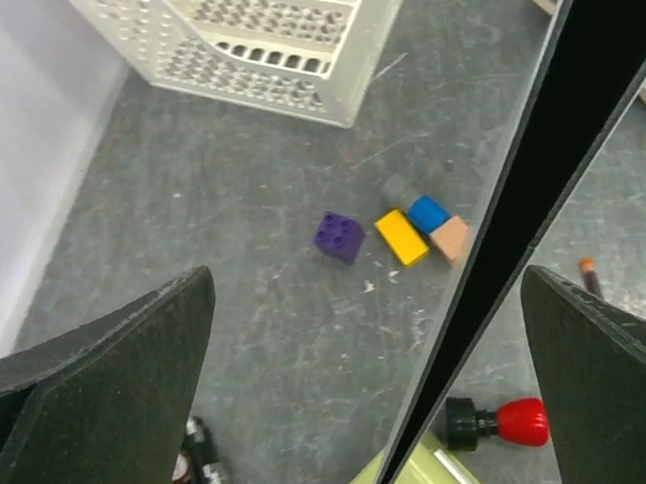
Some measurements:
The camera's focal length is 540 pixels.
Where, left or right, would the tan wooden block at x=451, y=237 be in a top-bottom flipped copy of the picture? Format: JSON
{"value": "right"}
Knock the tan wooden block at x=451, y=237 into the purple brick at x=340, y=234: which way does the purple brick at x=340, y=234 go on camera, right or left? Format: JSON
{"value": "left"}
